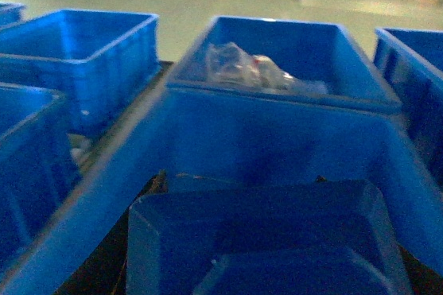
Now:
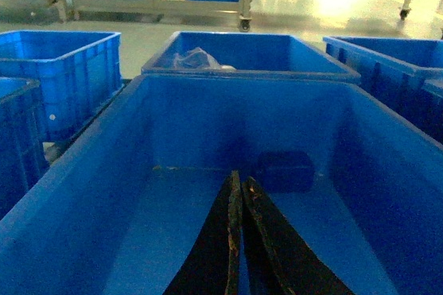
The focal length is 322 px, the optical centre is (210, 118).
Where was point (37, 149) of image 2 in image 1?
[64, 159]
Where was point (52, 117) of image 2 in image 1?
[85, 112]
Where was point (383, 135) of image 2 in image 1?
[413, 196]
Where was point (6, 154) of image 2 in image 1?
[35, 170]
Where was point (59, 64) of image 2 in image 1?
[91, 63]
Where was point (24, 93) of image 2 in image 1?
[50, 112]
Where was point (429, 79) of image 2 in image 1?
out of view
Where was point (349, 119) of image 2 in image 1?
[381, 158]
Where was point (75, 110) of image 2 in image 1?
[108, 104]
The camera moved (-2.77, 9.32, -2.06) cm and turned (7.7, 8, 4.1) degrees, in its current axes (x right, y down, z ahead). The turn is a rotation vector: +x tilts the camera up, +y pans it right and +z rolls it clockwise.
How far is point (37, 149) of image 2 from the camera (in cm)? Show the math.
In image 1: (64, 159)
Lens distortion: small
Corrected for the turn = (64, 159) rotated by (-7.7, -8, -4.1) degrees = (6, 223)
Shift in y = 223 - 149 = 74 px
Pixels from centre = 223 - 118 = 105 px
Depth = (focal length * move down - pixels from centre * move ahead) / shift = (322 * 9.32 - 105 * (-2.06)) / 74 = (3001.04 - (-216.3)) / 74 = 3217.34 / 74 = 43.5 cm
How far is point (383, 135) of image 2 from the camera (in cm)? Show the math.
In image 1: (413, 196)
Lens distortion: small
Corrected for the turn = (413, 196) rotated by (-7.7, -8, -4.1) degrees = (367, 223)
Shift in y = 223 - 135 = 88 px
Pixels from centre = 223 - 118 = 105 px
Depth = (focal length * move down - pixels from centre * move ahead) / shift = (322 * 9.32 - 105 * (-2.06)) / 88 = (3001.04 - (-216.3)) / 88 = 3217.34 / 88 = 36.6 cm
